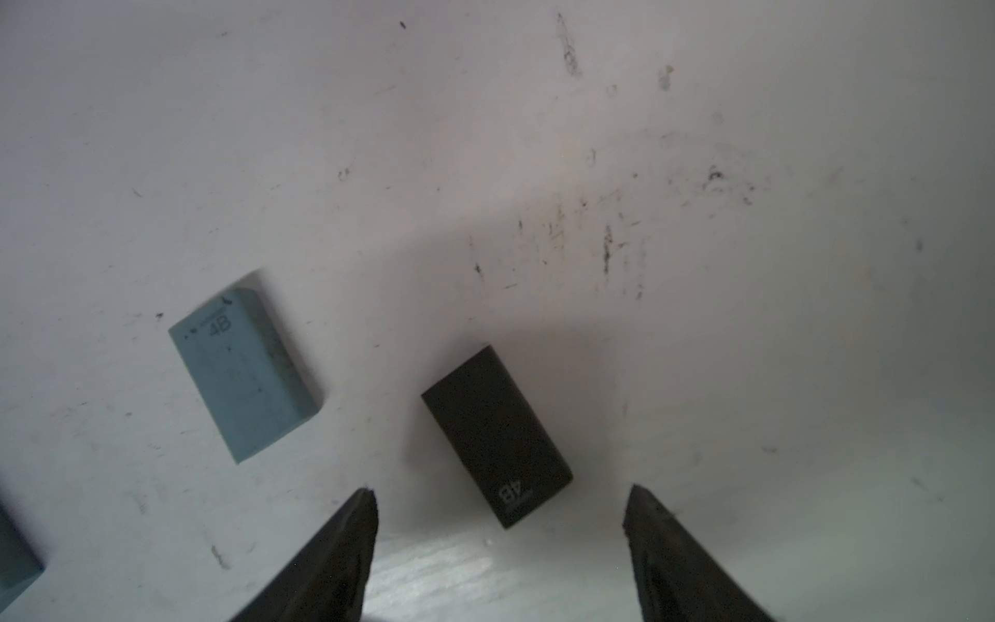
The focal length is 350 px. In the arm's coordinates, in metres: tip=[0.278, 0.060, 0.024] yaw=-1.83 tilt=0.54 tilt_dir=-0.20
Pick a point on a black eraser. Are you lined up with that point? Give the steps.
Black eraser: pixel (513, 461)
Spot straight below the gripper: (502, 493)
Offset right in the image ≈ 0.003 m
Offset up in the image ≈ 0.009 m
Image right, in the arm's axes = (cos(yaw), sin(yaw)) = (cos(-1.83), sin(-1.83)) = (-0.256, -0.967)
Image up, in the arm's axes = (-sin(yaw), cos(yaw)) = (0.967, -0.256)
Move = offset right × image right + offset up × image up = 0.003 × (-0.256, -0.967) + 0.009 × (0.967, -0.256) = (0.008, -0.005) m
Goal = tip + move = (0.278, 0.060) + (0.008, -0.005) = (0.286, 0.055) m
Distance to move = √(0.008² + (-0.005)²) = 0.009 m
Lined up (within 0.02 m)? 0.009 < 0.02, so yes
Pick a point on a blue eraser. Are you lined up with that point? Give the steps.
Blue eraser: pixel (246, 379)
Spot straight below the gripper: (502, 493)
Offset right in the image ≈ -0.078 m
Offset up in the image ≈ 0.031 m
Image right, in the arm's axes = (cos(yaw), sin(yaw)) = (cos(-1.83), sin(-1.83)) = (-0.256, -0.967)
Image up, in the arm's axes = (-sin(yaw), cos(yaw)) = (0.967, -0.256)
Move = offset right × image right + offset up × image up = -0.078 × (-0.256, -0.967) + 0.031 × (0.967, -0.256) = (0.050, 0.067) m
Goal = tip + move = (0.278, 0.060) + (0.050, 0.067) = (0.328, 0.127) m
Distance to move = √(0.050² + 0.067²) = 0.084 m
Lined up (within 0.02 m)? 0.084 ≥ 0.02, so no
